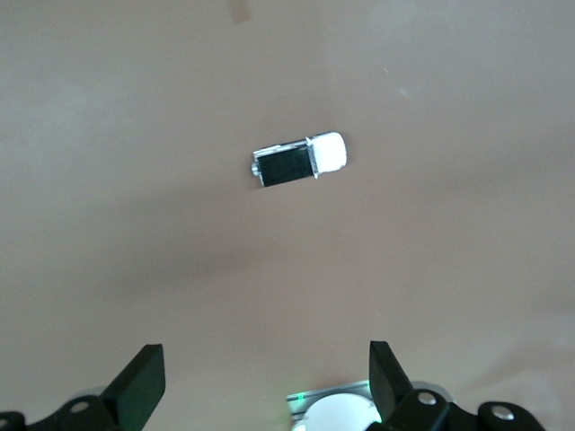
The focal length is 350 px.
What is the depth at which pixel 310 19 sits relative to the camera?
45.1 centimetres

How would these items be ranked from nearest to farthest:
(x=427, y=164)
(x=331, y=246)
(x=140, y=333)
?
(x=427, y=164), (x=331, y=246), (x=140, y=333)

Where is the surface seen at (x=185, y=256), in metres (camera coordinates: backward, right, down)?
(-0.557, -0.168, 0.059)

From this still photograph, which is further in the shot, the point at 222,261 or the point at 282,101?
the point at 222,261

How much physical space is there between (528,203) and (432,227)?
0.502ft

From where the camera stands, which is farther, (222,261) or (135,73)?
(222,261)

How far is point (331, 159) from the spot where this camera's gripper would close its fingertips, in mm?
363

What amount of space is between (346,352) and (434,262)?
22.4cm

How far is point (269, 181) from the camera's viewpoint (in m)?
0.485

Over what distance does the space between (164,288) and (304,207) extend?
26.7 cm

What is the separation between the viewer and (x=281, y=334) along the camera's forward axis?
0.611 m

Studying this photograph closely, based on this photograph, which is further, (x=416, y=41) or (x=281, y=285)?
(x=281, y=285)

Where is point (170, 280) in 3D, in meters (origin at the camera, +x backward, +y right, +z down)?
(-0.570, -0.197, 0.100)

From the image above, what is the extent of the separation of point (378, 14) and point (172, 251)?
45.1 centimetres

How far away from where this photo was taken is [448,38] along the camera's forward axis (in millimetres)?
461

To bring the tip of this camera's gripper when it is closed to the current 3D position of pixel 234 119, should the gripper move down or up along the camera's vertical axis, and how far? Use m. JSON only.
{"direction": "up", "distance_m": 0.203}

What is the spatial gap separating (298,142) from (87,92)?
297 millimetres

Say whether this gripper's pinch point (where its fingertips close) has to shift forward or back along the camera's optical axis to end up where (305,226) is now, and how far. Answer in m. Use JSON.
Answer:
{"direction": "forward", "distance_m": 0.382}

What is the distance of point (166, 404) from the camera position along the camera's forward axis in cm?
65.6

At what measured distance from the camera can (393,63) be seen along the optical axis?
470mm

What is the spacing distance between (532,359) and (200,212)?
0.655m

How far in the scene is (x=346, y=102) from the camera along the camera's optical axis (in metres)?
0.487

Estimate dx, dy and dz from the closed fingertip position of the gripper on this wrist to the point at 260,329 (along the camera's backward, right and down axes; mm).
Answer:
(-442, -41, 131)

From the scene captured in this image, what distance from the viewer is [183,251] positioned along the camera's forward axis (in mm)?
554

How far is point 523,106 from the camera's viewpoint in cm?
49.2

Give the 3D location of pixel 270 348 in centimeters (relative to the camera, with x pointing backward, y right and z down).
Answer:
(-62.0, -3.5, 23.1)

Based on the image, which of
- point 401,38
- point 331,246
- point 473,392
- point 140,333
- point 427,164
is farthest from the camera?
point 473,392
